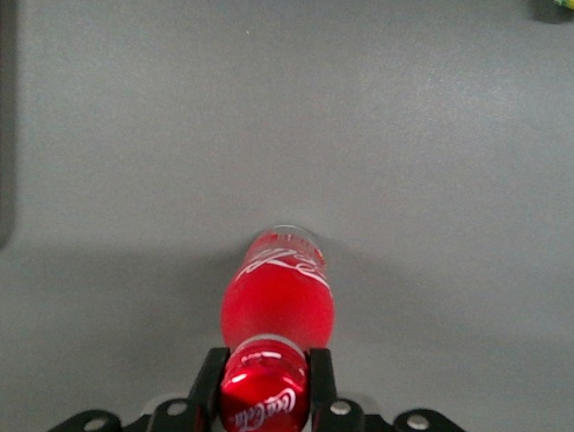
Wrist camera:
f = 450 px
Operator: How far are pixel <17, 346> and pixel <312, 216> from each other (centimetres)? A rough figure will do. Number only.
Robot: 24
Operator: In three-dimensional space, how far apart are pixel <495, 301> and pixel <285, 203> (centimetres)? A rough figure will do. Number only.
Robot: 16
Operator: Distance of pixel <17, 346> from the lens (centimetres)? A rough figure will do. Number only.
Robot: 33
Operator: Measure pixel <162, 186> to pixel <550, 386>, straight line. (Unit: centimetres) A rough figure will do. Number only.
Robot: 31
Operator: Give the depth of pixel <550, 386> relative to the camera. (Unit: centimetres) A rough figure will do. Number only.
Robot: 32
